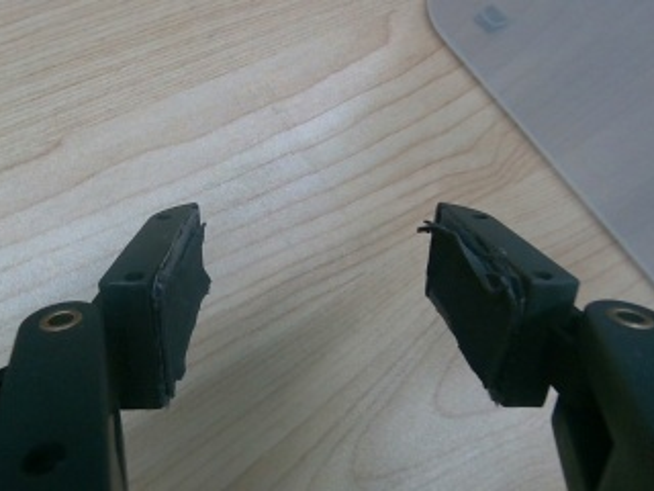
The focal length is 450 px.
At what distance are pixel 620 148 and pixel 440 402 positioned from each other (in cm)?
12.1

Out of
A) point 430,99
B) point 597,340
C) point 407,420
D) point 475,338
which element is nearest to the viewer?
point 597,340

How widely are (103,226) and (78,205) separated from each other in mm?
10

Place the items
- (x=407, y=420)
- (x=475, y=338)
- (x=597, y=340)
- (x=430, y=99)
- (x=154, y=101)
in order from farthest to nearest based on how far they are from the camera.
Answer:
1. (x=430, y=99)
2. (x=154, y=101)
3. (x=407, y=420)
4. (x=475, y=338)
5. (x=597, y=340)

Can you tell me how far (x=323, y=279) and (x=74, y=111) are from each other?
0.325 ft

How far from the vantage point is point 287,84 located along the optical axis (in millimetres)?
159

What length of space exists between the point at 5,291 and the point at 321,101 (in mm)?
118

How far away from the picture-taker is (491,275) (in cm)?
8.5

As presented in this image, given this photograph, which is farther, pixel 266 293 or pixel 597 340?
pixel 266 293

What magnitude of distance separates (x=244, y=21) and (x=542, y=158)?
122mm

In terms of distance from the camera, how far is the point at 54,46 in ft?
0.483

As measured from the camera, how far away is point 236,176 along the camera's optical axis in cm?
14.2

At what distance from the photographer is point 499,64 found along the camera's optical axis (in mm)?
179

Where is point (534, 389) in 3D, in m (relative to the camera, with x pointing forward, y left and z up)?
(0.084, -0.037, -0.026)

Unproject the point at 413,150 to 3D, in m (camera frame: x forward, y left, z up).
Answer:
(0.159, -0.030, 0.033)

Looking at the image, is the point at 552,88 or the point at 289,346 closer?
the point at 289,346

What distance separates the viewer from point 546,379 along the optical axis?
0.272ft

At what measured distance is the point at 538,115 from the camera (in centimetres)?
17.3

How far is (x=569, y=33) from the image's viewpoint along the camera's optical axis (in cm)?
19.4

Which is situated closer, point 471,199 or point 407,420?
point 407,420

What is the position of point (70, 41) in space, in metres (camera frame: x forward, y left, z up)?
(0.149, 0.091, 0.072)

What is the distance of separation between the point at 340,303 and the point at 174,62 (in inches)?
4.07

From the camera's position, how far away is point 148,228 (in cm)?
9.3
